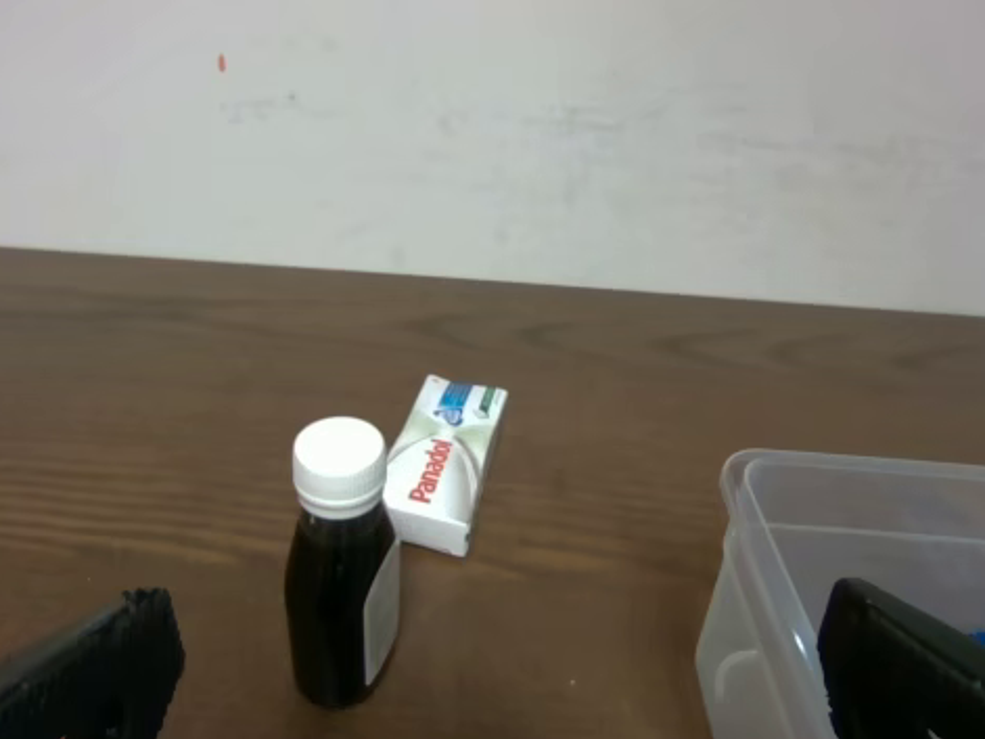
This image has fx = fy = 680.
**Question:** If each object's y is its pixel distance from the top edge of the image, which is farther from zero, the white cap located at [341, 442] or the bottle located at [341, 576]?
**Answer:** The bottle

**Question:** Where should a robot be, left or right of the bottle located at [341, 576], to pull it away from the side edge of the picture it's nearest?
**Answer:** Right

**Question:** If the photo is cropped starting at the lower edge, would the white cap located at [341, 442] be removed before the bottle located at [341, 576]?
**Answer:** No

